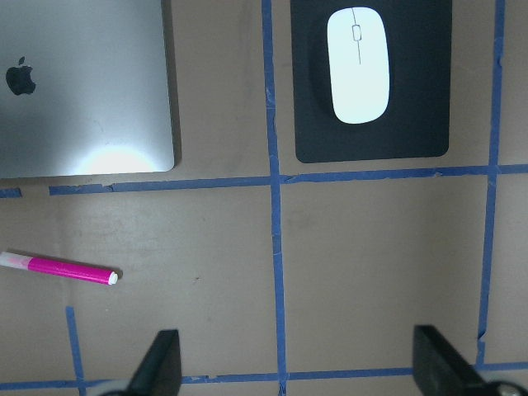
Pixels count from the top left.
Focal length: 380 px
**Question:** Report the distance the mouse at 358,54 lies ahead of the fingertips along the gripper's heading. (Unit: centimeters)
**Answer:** 23.5 centimeters

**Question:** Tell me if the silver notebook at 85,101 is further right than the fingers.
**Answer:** no

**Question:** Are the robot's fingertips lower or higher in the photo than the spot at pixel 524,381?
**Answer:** higher

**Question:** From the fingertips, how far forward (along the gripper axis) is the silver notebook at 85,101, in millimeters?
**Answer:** 255 millimeters

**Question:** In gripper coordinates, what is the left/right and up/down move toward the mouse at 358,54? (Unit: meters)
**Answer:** right by 0.078 meters, then up by 0.173 meters

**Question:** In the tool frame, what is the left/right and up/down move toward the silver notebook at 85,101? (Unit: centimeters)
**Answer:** left by 20.1 centimeters, then up by 13.1 centimeters

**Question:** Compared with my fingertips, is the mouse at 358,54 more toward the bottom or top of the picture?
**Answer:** top

